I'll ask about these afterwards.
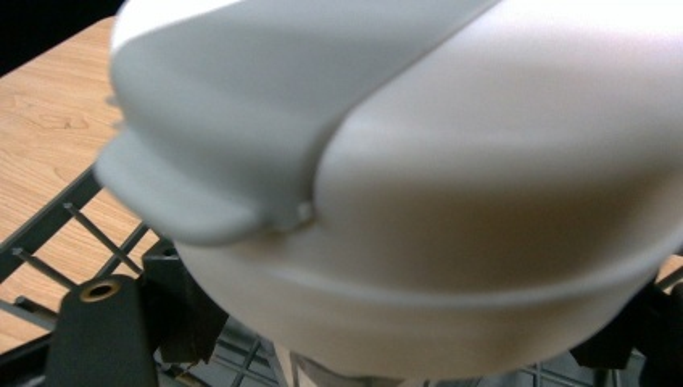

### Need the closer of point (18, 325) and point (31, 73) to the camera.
Point (18, 325)

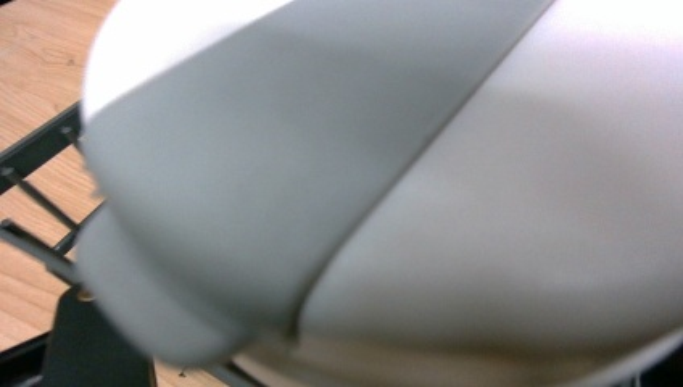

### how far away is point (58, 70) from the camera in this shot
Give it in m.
0.295 meters

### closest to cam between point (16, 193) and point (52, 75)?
Point (16, 193)

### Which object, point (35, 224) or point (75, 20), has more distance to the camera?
Point (75, 20)

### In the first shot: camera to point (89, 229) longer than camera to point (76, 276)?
No

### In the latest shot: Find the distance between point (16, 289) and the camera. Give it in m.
0.184 meters

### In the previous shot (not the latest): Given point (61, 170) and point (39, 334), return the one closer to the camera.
Point (39, 334)

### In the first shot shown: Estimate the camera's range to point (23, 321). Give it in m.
0.203 meters

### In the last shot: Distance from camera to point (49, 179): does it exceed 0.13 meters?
Yes

